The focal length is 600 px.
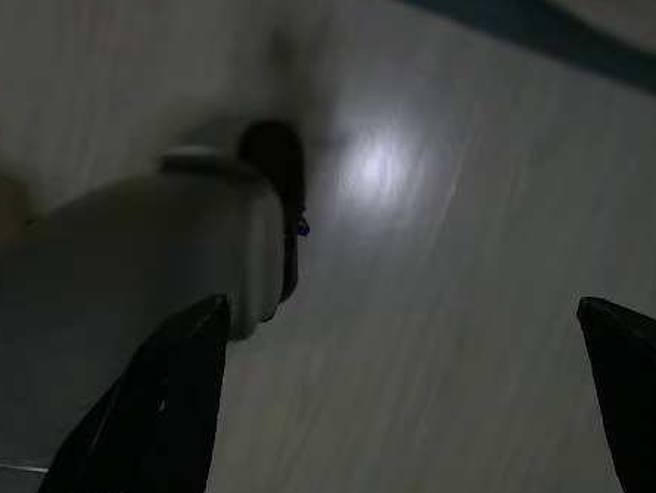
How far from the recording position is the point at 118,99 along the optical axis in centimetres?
60.4

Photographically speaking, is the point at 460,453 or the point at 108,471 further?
the point at 460,453

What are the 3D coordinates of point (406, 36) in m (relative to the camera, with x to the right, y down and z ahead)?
(0.077, -0.205, 0.575)

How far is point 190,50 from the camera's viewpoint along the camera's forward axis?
0.59 metres

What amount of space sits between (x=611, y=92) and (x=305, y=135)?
0.31 meters

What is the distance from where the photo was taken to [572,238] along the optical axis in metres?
0.63

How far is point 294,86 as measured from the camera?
23.53 inches

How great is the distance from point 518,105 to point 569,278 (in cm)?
19.5

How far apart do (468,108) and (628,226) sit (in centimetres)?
21.5

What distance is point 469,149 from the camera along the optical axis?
61.0cm

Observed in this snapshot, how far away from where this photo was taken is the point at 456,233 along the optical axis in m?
0.63

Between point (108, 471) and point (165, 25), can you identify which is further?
point (165, 25)

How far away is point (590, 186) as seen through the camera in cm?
61.1

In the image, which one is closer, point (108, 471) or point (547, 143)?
point (108, 471)

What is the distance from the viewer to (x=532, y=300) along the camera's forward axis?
64.5cm

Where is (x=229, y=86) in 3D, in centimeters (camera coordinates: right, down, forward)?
(-9.8, -16.0, 59.8)

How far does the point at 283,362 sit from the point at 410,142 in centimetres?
28.1

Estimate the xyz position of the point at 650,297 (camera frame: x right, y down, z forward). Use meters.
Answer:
(0.352, 0.055, 0.632)

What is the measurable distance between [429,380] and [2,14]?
0.58 m

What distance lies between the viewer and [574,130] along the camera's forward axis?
23.52 inches

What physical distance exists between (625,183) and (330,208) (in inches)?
12.22
